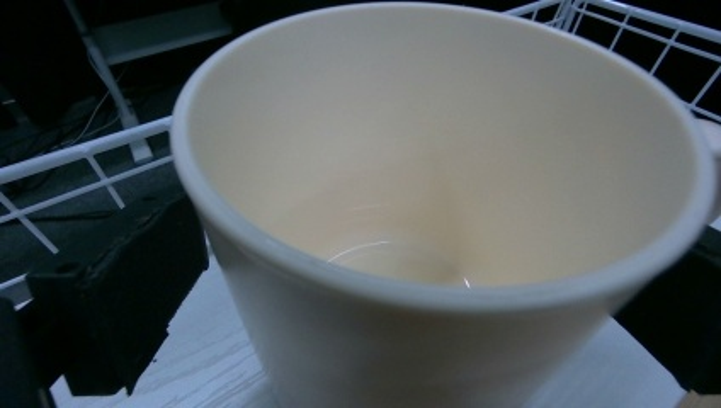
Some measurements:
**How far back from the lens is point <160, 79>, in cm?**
178.9 cm

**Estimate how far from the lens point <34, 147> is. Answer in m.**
1.459 m

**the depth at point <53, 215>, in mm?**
1332 mm

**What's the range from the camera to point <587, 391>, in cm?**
17.9 cm

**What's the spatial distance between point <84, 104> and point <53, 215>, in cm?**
62.0 cm

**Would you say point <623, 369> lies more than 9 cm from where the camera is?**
yes

